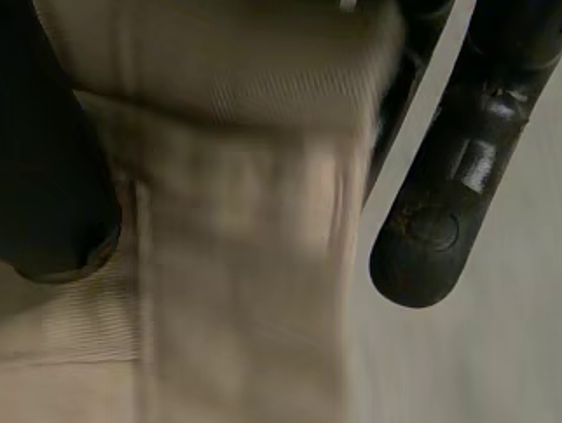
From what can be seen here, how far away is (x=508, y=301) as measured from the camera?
582 mm

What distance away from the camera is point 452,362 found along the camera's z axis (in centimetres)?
59.2

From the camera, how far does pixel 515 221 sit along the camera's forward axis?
58.5 centimetres

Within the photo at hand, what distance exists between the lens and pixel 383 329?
61.4cm

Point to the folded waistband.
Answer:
[227,65]

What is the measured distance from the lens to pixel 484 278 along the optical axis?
590mm

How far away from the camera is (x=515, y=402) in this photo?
22.53 inches

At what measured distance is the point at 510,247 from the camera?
23.03 inches

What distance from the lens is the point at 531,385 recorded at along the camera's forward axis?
570 mm
